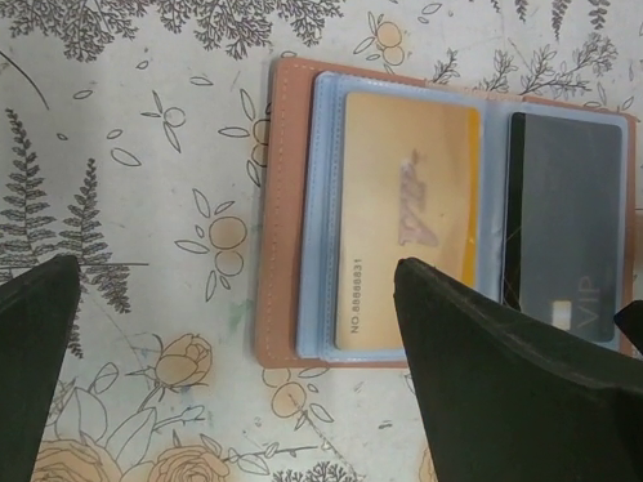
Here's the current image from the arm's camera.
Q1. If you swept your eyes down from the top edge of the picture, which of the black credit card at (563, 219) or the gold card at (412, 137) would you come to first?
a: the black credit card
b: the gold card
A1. b

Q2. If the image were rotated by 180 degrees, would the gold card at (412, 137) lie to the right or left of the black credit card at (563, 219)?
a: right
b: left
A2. a

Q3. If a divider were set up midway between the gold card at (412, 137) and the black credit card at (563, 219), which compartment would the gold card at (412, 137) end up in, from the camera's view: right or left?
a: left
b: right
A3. a

